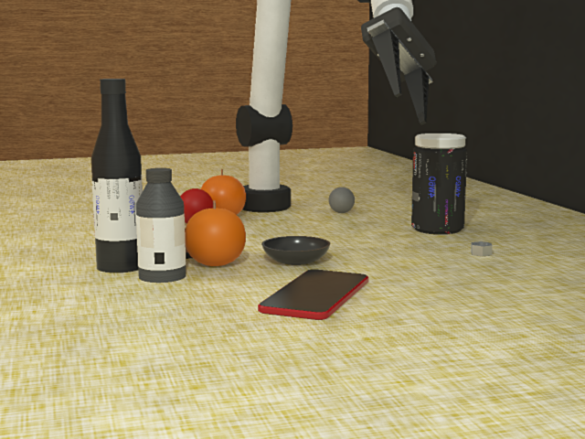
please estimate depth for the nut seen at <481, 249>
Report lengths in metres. approximately 1.12 m
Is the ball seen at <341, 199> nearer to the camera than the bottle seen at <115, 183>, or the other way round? the bottle
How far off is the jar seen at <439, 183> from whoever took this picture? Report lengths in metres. approximately 1.23 m
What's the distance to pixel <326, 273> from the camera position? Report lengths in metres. approximately 1.01 m
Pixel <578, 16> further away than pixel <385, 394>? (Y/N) Y
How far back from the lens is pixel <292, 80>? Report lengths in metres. approximately 3.91 m
